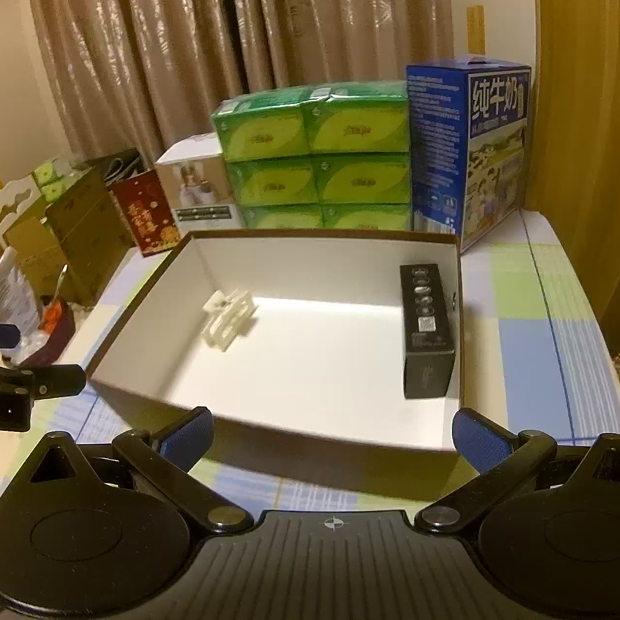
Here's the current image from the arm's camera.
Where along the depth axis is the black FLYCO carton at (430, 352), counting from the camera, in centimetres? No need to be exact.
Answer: 32 centimetres
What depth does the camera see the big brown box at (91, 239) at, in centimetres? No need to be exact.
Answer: 109 centimetres
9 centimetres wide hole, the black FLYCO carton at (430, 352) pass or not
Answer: yes
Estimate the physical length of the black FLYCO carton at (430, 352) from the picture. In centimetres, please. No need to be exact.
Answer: 14 centimetres
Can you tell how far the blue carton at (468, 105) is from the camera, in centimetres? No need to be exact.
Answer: 36 centimetres
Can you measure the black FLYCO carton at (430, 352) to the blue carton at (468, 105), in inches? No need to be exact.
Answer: 12 inches
